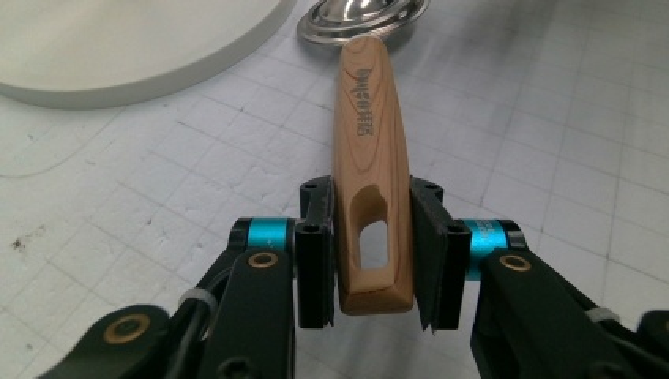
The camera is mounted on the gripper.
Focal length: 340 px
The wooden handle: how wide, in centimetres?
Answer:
2.0
